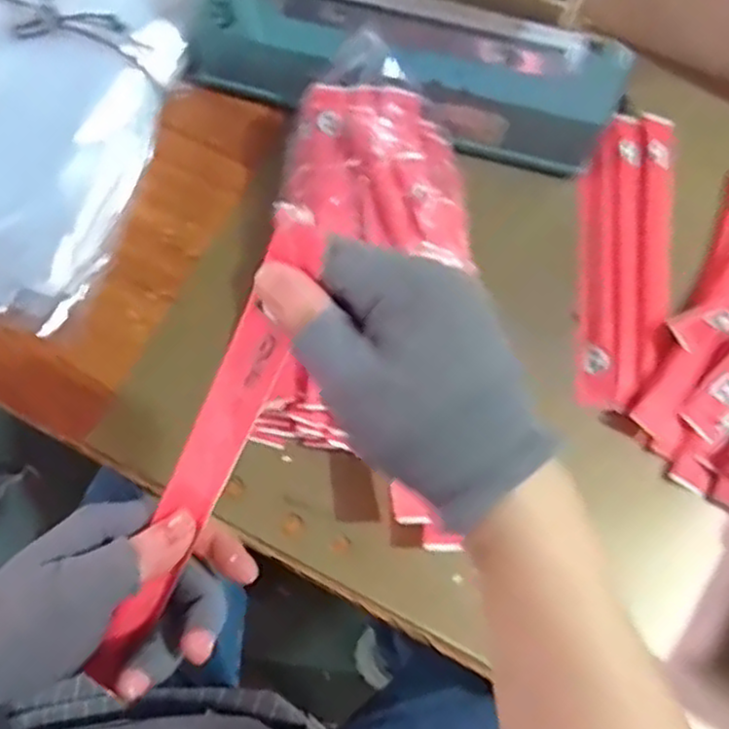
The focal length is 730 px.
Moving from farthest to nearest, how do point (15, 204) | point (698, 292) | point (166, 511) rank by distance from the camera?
point (698, 292) > point (15, 204) > point (166, 511)

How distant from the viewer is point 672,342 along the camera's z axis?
1.776 ft

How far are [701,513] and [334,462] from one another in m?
0.249

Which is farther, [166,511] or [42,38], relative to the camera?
[42,38]

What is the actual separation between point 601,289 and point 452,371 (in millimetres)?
341

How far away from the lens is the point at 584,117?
0.536m

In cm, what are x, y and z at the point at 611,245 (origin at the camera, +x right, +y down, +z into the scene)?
(17.8, -8.5, 56.7)

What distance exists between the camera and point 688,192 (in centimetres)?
66.1

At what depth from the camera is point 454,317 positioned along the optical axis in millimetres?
252

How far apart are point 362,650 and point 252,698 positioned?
48.8 cm

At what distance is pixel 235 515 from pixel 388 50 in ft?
1.100

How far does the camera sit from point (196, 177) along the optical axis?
0.554 metres

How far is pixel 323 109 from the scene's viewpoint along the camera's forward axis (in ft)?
1.740

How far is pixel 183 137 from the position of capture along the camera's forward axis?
563 mm

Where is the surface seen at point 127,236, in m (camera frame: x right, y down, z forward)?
(-0.176, -0.094, 0.528)

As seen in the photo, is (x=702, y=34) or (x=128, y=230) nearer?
(x=128, y=230)

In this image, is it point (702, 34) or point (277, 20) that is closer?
point (277, 20)

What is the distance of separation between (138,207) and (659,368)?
1.279 feet

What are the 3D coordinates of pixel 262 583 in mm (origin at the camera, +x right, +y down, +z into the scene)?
(-139, 296, 962)

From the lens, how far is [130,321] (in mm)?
522

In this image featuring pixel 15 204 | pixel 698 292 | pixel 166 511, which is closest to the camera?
pixel 166 511

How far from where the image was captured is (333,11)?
0.519 m

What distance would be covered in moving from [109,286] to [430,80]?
27.1 centimetres
